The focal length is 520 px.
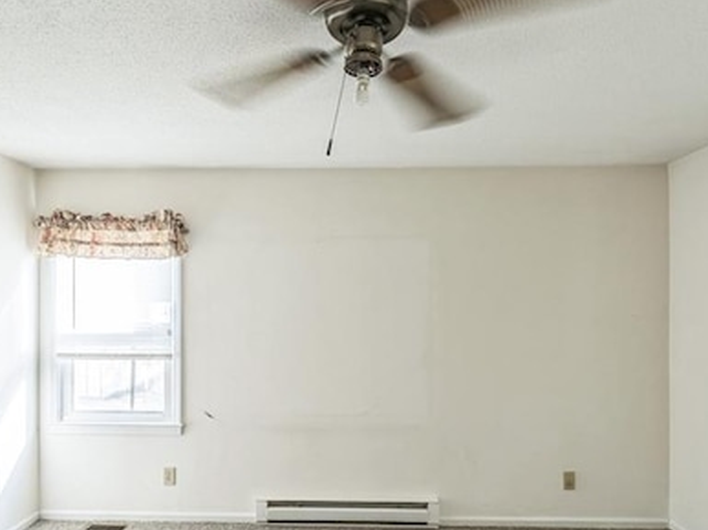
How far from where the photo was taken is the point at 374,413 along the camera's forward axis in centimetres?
343

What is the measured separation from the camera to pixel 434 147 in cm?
308

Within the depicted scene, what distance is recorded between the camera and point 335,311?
3.49 metres

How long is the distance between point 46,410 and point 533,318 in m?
3.37

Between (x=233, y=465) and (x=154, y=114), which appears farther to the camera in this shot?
(x=233, y=465)

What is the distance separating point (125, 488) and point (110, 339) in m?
1.04

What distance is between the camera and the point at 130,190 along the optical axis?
354 centimetres

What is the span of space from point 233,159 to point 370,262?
1.11m

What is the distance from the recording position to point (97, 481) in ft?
11.1

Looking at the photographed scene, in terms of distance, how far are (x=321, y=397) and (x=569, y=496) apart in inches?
70.0

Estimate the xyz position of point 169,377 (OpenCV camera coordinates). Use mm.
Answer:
(-1283, 787, 3483)

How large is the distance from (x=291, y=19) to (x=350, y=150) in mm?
1451

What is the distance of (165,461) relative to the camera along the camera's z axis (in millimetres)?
3405

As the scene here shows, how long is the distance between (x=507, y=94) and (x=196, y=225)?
2.16 meters

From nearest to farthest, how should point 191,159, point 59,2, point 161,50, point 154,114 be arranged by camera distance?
point 59,2 → point 161,50 → point 154,114 → point 191,159

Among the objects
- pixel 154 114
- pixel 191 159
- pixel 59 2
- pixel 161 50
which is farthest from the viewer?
pixel 191 159

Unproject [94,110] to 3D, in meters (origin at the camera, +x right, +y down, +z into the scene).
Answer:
(-1.22, -0.71, 2.46)

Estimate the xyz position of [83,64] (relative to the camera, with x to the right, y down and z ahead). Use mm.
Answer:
(-1027, -748, 1995)

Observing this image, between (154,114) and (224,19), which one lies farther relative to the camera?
(154,114)

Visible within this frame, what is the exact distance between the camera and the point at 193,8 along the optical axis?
5.36 feet

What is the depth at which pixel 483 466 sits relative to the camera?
3.39 metres

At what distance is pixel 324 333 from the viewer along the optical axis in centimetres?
348
